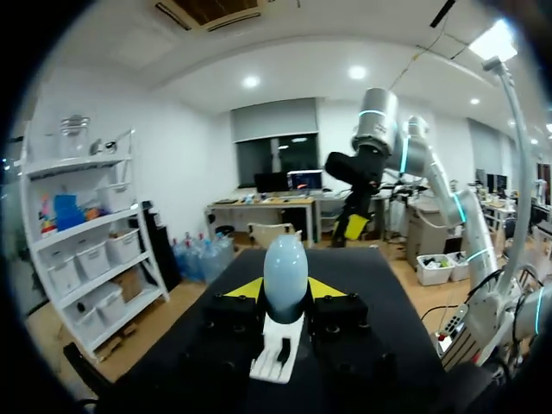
<question>What's the camera's distance to the point at (423, 273)? I need it in feet.</question>
<answer>4.2 ft</answer>
<question>which is nearer, the point at (401, 216) or the point at (141, 126)</question>
<answer>the point at (141, 126)</answer>
<question>Give the depth of the point at (204, 128) relative to the camera. I need it in feet.</question>
<answer>8.9 ft</answer>
<question>Depth estimate for the point at (385, 268), please. I need it in feet.</question>
<answer>2.0 ft</answer>
